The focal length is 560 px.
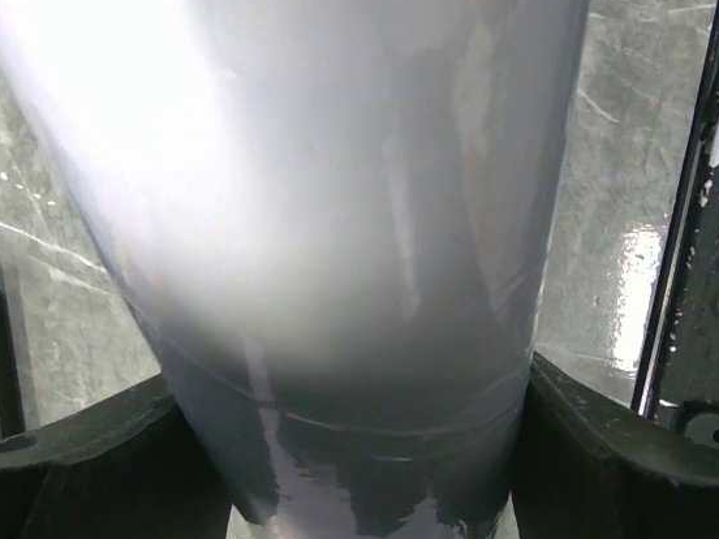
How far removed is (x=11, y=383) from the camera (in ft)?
1.013

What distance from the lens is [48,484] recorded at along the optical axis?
0.207 feet

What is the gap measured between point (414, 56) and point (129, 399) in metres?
0.080

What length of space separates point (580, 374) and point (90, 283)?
0.807 ft

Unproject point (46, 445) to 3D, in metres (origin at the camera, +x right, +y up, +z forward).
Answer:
(-0.042, -0.024, 0.078)

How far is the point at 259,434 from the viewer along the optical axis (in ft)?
0.242

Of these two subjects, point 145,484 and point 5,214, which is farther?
point 5,214

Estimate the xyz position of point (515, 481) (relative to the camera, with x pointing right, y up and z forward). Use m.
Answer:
(0.034, -0.046, 0.119)

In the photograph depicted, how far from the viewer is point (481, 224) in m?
0.056

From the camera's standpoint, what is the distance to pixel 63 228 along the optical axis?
29.6 centimetres

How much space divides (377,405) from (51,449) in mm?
43

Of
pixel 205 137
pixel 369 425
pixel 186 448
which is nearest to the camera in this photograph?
pixel 205 137

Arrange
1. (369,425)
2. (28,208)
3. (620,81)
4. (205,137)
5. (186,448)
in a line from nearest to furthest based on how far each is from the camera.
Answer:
(205,137)
(369,425)
(186,448)
(620,81)
(28,208)

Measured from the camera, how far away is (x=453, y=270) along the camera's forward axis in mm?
58

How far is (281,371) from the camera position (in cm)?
6.4

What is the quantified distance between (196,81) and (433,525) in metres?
0.075

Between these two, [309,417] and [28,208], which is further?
[28,208]

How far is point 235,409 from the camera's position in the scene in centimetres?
7.3

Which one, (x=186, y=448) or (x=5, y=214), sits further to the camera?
(x=5, y=214)

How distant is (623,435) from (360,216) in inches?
2.19

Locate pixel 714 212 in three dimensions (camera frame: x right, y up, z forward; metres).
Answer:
(0.150, 0.024, 0.226)

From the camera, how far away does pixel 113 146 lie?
0.174 ft

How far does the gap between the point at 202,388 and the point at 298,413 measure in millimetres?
15
